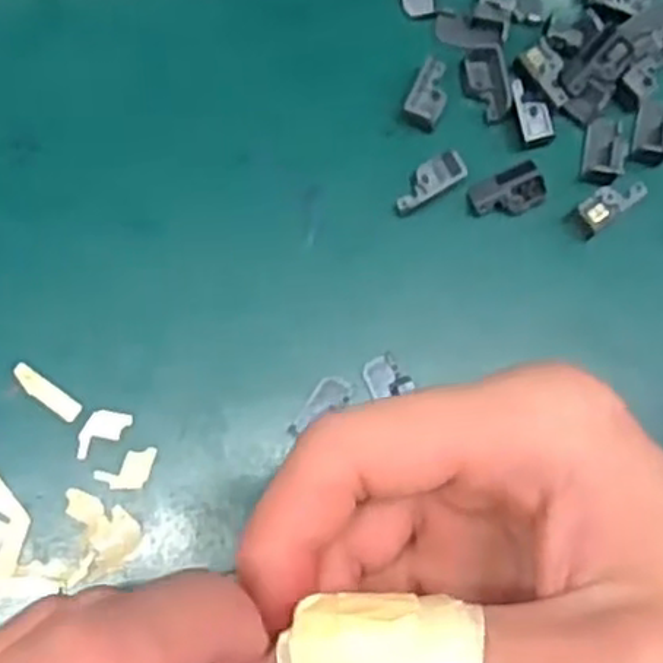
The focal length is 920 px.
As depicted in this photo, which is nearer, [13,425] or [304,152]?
[13,425]

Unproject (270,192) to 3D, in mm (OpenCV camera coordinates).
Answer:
(-18, -42, 279)

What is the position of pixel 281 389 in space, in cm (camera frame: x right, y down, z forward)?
(-1.5, 1.7, 26.6)

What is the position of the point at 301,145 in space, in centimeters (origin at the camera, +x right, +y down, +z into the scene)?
(-0.9, -5.7, 28.3)

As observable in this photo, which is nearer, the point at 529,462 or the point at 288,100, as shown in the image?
the point at 529,462

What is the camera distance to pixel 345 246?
0.906ft

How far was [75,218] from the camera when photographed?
10.74 inches

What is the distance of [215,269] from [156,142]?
0.043 meters

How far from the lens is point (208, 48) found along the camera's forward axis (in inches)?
11.25

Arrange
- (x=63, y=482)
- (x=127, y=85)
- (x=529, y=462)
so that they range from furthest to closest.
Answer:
(x=127, y=85) → (x=63, y=482) → (x=529, y=462)

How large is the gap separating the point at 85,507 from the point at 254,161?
0.113m

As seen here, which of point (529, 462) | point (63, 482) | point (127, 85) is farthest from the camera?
point (127, 85)

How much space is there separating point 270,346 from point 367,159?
0.215ft

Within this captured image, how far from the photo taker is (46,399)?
259mm

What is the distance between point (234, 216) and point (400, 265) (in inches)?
2.04

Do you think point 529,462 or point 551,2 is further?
point 551,2

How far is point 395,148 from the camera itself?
28.5 centimetres

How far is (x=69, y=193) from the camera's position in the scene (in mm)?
275

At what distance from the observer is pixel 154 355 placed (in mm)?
264

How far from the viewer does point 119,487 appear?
0.838 ft

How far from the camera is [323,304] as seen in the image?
27.2cm

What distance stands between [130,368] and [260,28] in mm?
113

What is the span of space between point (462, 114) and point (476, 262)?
48 mm
